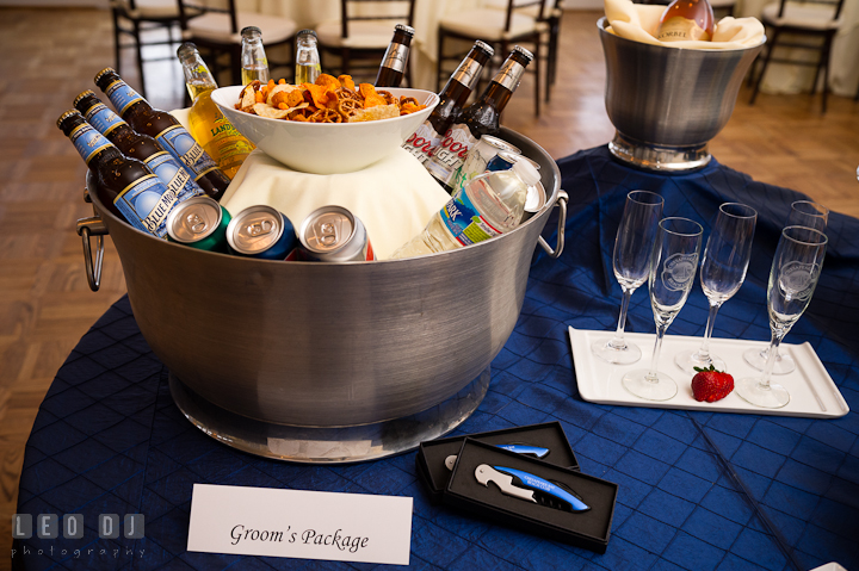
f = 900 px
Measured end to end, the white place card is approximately 19.5 cm.
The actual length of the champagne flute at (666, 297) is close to 19.2 cm.
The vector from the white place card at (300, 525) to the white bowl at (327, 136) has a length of 36.2 cm.
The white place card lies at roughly 80.3 cm from the camera.
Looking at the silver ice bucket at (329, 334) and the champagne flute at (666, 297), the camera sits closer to the silver ice bucket.
